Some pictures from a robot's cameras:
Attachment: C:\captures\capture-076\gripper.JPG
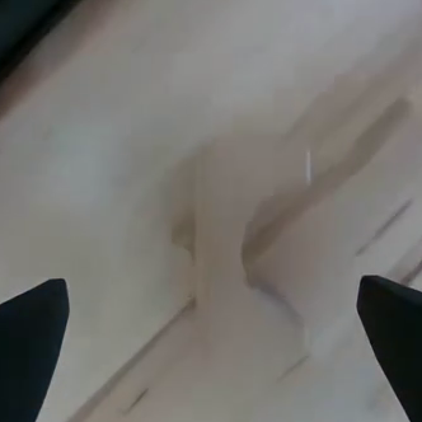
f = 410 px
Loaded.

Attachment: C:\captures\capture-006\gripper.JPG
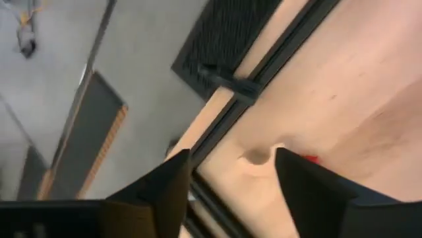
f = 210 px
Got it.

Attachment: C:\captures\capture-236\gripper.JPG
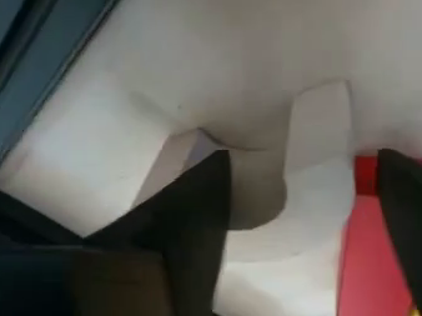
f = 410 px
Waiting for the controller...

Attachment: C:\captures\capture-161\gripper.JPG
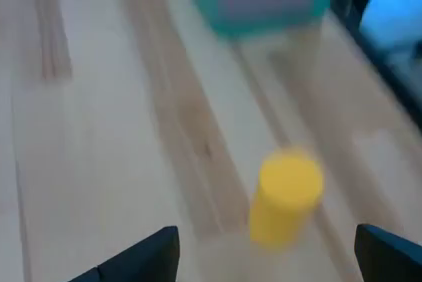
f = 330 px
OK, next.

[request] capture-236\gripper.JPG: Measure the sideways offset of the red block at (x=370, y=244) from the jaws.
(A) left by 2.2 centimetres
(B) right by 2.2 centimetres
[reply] (B)
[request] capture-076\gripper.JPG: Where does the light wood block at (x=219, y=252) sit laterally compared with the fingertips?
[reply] Right by 0.5 centimetres.
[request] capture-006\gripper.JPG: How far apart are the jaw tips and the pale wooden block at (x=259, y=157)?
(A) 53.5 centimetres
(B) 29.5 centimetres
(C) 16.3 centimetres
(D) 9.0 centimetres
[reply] (C)
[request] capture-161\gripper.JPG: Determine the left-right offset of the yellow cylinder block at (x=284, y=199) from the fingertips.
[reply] Right by 1.1 centimetres.
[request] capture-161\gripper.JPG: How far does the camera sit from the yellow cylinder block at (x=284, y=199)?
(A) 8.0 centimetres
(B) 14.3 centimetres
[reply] (B)
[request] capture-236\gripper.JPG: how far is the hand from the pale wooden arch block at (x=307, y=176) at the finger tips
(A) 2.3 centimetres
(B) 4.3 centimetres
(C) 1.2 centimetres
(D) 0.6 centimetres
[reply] (A)
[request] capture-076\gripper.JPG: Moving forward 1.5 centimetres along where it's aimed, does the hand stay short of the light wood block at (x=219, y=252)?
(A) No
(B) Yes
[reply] (B)
